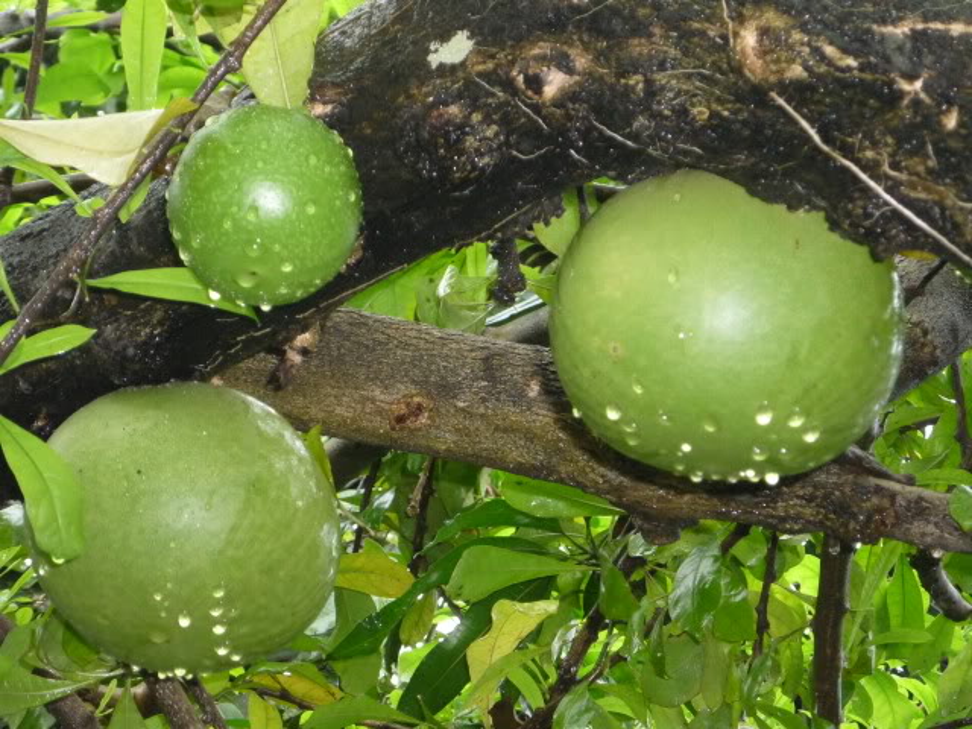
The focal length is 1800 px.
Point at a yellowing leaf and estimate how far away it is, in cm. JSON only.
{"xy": [299, 687], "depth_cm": 121.7}
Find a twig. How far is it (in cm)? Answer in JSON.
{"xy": [831, 628], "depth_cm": 118.4}
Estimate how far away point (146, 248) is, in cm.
89.6
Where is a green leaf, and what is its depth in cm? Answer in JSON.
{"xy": [169, 287], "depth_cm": 86.6}
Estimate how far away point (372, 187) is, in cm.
85.2
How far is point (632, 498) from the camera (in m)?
1.021
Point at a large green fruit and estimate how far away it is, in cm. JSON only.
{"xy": [722, 330], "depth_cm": 78.9}
